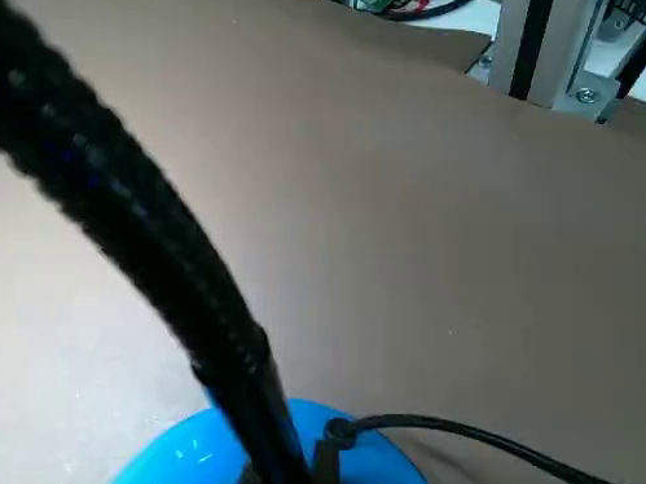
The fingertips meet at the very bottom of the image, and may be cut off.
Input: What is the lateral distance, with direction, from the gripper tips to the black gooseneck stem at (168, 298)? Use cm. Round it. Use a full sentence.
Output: For the fingers to line up with the black gooseneck stem at (168, 298), the hand should shift 1 centimeter left.
